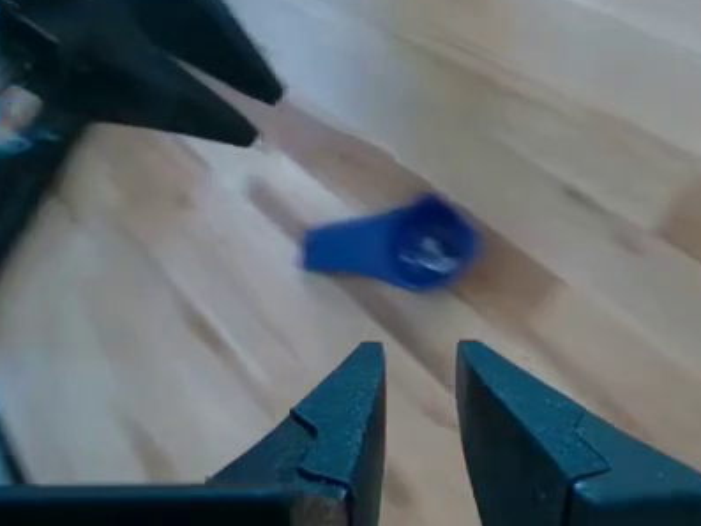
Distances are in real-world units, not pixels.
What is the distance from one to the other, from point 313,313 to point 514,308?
5.31 inches

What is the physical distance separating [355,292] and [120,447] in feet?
0.782

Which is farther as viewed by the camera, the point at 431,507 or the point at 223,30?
the point at 431,507

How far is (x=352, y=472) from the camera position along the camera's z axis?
0.060 meters

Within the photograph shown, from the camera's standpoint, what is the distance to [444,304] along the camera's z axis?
33.5 centimetres

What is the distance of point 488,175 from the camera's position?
1.107 feet

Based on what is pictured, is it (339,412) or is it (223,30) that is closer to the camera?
(339,412)

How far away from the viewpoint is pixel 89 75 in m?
0.211

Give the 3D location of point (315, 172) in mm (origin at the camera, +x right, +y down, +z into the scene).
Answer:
(-25, -64, 408)

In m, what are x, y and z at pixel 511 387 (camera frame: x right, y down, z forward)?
(0.023, 0.018, 0.082)

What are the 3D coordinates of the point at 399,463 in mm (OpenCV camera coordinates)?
(29, 116, 329)

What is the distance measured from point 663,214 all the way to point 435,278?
0.122 m

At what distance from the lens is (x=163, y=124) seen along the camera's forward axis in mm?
231

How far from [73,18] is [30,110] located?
490mm

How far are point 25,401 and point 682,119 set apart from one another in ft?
1.855

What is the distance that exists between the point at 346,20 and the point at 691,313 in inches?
11.97

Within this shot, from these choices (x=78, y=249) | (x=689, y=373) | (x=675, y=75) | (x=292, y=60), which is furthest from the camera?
(x=78, y=249)

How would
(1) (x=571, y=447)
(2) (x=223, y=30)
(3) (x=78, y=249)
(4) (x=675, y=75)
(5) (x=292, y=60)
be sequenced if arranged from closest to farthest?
(1) (x=571, y=447) < (2) (x=223, y=30) < (4) (x=675, y=75) < (5) (x=292, y=60) < (3) (x=78, y=249)

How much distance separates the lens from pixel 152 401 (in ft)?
1.461

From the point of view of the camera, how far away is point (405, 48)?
0.388 m

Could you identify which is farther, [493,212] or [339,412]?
[493,212]

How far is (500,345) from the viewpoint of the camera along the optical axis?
1.027ft

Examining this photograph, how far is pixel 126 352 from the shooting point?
474 mm
